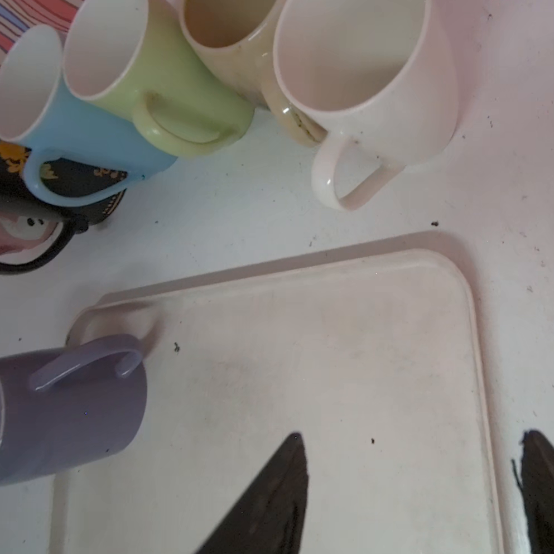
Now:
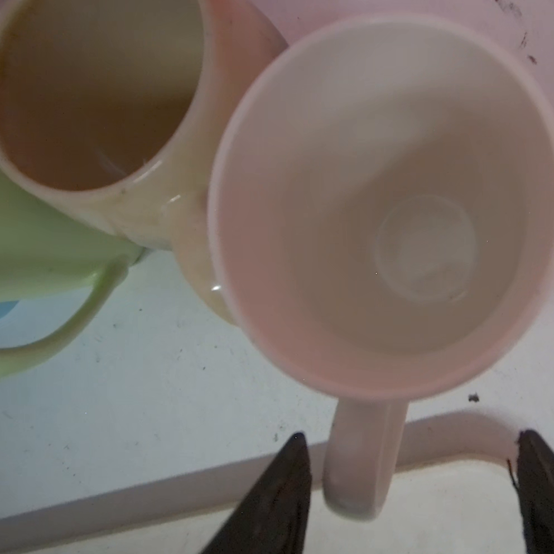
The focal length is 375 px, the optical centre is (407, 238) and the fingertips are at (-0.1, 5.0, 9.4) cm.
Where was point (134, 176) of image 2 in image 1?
[245, 38]
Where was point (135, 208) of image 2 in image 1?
[244, 61]
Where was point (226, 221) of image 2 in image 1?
[284, 46]
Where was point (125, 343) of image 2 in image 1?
[232, 184]
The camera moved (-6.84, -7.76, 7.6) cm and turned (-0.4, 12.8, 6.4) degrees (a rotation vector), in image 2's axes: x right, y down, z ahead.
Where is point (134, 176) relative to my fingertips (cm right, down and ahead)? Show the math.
In image 1: (245, 38)
Lens distortion: small, but non-square pixels can throw off triangulation
Estimated depth ≈ 10.9 cm
Right of the camera = (x - centre x) * depth / focal length = (134 - 407) * 10.9 / 375 = -7.9 cm
Down from the camera = (y - centre y) * depth / focal length = (176 - 238) * 10.9 / 375 = -1.8 cm
Offset = (right, down, depth) - fingertips = (-7.9, -1.8, 10.9) - (-0.1, 5.0, 9.4) = (-7.8, -6.8, 1.5) cm
Between the fingers? no
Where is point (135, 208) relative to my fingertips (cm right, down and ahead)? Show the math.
In image 1: (244, 61)
Lens distortion: small, but non-square pixels can throw off triangulation
Estimated depth ≈ 11.5 cm
Right of the camera = (x - centre x) * depth / focal length = (135 - 407) * 11.5 / 375 = -8.3 cm
Down from the camera = (y - centre y) * depth / focal length = (208 - 238) * 11.5 / 375 = -0.9 cm
Offset = (right, down, depth) - fingertips = (-8.3, -0.9, 11.5) - (-0.1, 5.0, 9.4) = (-8.2, -5.9, 2.1) cm
Between the fingers? no
